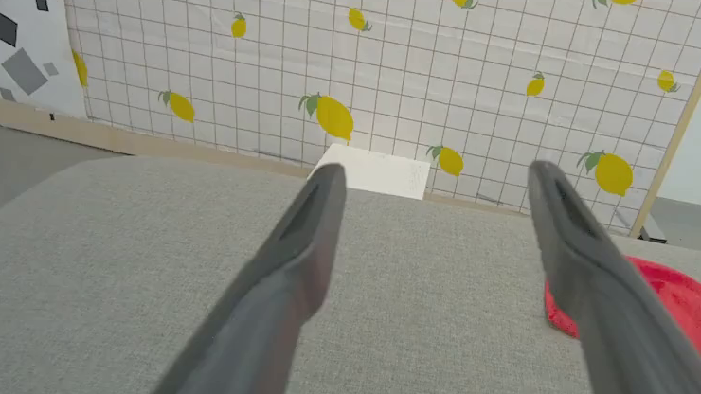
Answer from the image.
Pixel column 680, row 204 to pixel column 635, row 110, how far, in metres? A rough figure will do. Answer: Straight line: 0.38 m.
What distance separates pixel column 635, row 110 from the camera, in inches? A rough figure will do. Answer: It's about 28 in away.
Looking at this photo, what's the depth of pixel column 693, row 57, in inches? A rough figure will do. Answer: 26 in, roughly.
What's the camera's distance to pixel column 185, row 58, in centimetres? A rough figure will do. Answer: I'd estimate 88 cm.
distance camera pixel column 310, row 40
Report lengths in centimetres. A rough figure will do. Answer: It's roughly 81 cm from the lens.
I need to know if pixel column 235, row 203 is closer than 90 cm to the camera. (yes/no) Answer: Yes
